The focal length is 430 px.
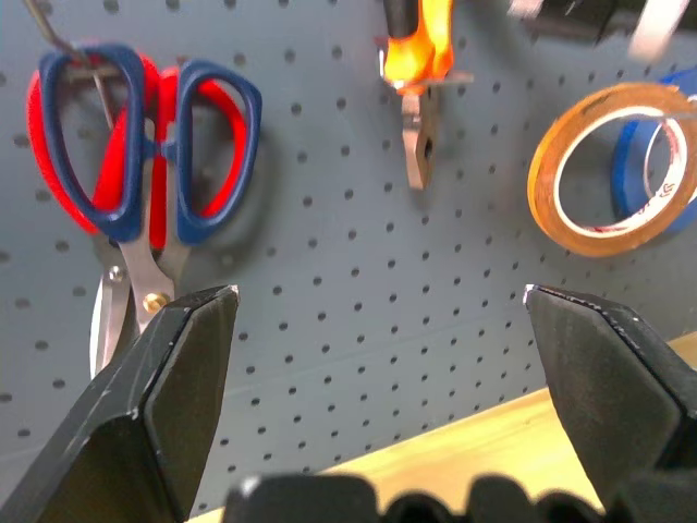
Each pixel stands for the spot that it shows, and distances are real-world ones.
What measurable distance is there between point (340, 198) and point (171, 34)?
0.114 m

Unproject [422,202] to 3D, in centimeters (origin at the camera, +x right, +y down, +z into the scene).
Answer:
(4.6, -3.8, 26.9)

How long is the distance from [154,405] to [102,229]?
147 mm

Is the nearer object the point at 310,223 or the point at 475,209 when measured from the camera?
the point at 310,223

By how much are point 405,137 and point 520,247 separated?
0.454 ft

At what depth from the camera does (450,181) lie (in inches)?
10.63

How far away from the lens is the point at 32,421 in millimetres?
231

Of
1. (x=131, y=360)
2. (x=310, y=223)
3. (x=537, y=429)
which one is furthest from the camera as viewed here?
(x=537, y=429)

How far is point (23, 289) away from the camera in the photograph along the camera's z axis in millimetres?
204

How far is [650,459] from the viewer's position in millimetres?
65

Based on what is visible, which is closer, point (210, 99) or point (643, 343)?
point (643, 343)

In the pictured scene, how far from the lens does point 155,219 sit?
0.637 feet

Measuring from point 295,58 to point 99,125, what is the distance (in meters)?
0.096

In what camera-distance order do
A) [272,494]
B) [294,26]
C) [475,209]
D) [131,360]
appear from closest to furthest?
1. [272,494]
2. [131,360]
3. [294,26]
4. [475,209]

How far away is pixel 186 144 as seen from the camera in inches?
7.19

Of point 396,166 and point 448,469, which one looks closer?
point 396,166

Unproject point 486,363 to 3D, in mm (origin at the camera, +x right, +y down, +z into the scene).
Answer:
(111, 81, 346)

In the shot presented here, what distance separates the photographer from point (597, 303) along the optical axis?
8.3cm

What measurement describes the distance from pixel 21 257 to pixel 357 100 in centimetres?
18.2

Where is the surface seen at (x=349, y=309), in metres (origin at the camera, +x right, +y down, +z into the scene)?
(0.000, 0.030, 0.280)

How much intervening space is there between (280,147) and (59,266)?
0.122m

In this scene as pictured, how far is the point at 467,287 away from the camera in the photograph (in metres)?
0.309

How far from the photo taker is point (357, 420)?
31.8 cm
